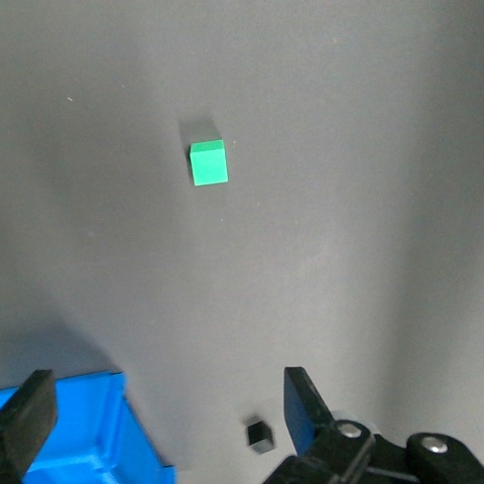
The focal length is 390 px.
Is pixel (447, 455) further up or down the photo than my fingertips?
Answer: down
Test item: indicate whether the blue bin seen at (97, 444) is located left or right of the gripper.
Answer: left
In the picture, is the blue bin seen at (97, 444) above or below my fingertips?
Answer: below
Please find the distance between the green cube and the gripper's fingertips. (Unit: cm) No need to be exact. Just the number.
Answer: 28
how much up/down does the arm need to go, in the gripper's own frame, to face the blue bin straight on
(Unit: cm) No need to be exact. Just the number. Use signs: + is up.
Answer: -22
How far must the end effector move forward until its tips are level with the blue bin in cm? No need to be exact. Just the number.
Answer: 31
